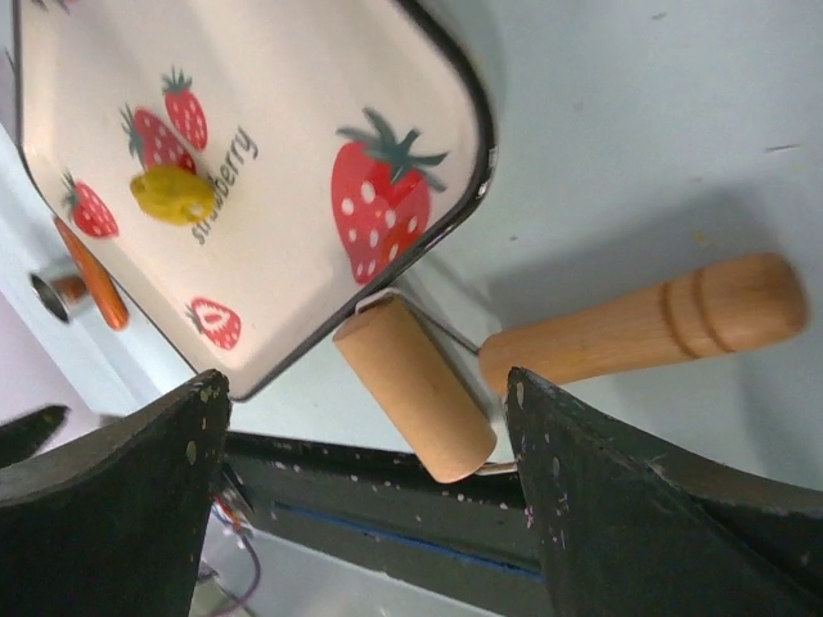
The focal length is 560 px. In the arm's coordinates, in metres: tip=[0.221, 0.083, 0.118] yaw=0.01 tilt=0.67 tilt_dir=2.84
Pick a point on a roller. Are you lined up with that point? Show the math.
Roller: pixel (417, 405)
Going straight down, the gripper lands at: (527, 218)
Gap right in the picture ≈ -0.024 m
Gap up in the picture ≈ -0.097 m
Picture right, in the arm's axes = (cos(yaw), sin(yaw)) = (cos(0.01), sin(0.01)) = (1.000, 0.010)
Picture up, in the arm's axes = (-sin(yaw), cos(yaw)) = (-0.010, 1.000)
Move = gap right × picture right + gap up × picture up = -0.024 × (1.000, 0.010) + (-0.097) × (-0.010, 1.000) = (-0.023, -0.097) m
New position = tip + move = (0.221, 0.083) + (-0.023, -0.097) = (0.198, -0.014) m
Distance to move = √((-0.023)² + (-0.097)²) = 0.100 m
Lined up (within 0.02 m)? 0.100 ≥ 0.02, so no
